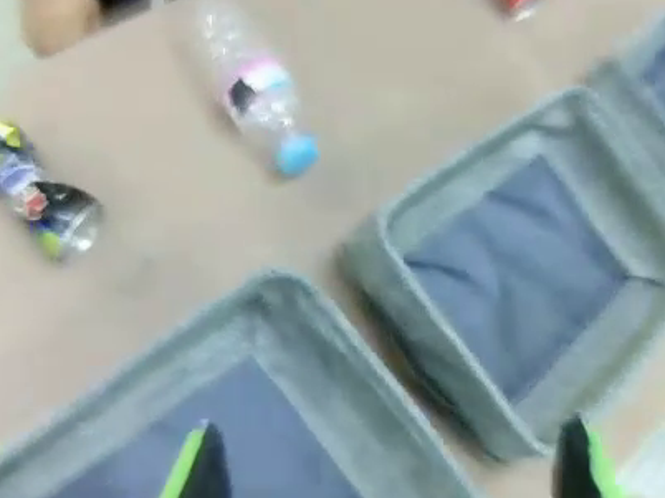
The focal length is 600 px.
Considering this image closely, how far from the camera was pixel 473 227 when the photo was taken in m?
0.510

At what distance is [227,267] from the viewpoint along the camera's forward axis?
0.447 meters

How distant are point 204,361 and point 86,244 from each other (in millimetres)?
124

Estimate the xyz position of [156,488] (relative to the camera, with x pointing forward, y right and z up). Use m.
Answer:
(0.370, -0.120, -0.159)

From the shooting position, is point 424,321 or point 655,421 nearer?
point 424,321

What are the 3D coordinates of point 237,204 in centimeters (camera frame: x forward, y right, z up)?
(46.7, -7.5, 3.5)

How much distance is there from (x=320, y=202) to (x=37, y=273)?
229 mm

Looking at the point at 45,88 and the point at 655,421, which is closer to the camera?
the point at 45,88

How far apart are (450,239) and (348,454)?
0.652 ft

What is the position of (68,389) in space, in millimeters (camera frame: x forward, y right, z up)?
(384, -185, -96)

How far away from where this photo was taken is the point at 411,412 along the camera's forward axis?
35.1 centimetres

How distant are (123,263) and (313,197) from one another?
0.160 m

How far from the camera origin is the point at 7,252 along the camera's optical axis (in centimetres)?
40.5

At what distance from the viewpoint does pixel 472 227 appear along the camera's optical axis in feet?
1.671

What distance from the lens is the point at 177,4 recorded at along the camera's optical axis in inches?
20.52

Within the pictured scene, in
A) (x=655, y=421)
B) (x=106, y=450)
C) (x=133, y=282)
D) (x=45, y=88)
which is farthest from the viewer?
(x=655, y=421)

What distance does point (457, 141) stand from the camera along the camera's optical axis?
54.6 centimetres

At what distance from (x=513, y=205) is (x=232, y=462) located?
0.330 m

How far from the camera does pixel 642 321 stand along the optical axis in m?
0.502

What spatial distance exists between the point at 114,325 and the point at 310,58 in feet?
0.962

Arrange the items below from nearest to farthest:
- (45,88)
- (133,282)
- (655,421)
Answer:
(133,282)
(45,88)
(655,421)

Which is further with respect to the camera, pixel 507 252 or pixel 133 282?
pixel 507 252

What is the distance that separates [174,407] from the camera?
39.2 centimetres
